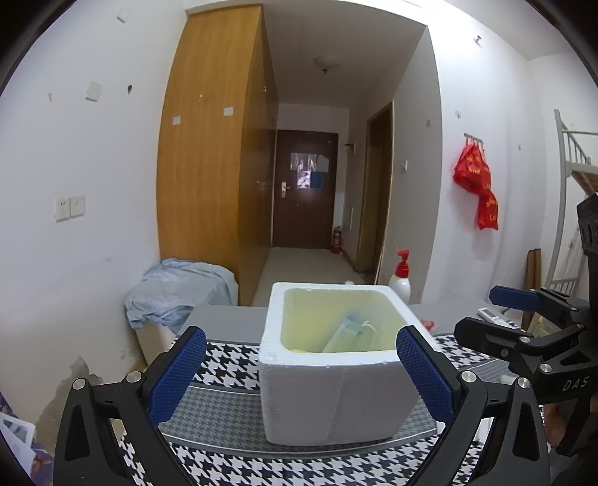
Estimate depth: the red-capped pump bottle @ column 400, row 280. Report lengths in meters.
roughly 0.42 metres
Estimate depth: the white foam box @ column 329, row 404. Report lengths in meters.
roughly 0.19 metres
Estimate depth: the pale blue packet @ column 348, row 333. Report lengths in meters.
roughly 0.32 metres
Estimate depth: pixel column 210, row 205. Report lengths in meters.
roughly 1.32 metres
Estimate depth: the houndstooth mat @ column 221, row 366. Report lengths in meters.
roughly 0.36 metres
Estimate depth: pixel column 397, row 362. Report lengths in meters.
roughly 0.18 metres
